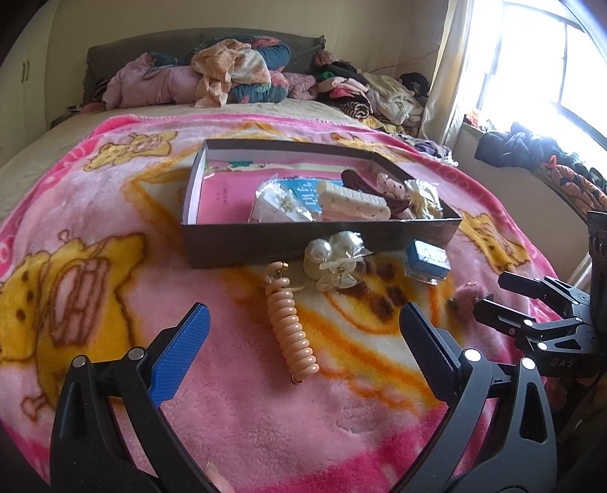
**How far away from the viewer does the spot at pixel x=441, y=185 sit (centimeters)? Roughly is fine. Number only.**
46

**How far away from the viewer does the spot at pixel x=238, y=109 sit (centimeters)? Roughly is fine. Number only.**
84

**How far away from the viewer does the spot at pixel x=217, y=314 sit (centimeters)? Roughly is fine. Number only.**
14

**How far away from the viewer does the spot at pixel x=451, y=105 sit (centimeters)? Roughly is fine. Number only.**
133

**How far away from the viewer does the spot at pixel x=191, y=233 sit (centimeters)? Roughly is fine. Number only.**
15

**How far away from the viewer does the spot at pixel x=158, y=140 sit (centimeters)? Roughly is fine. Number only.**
39

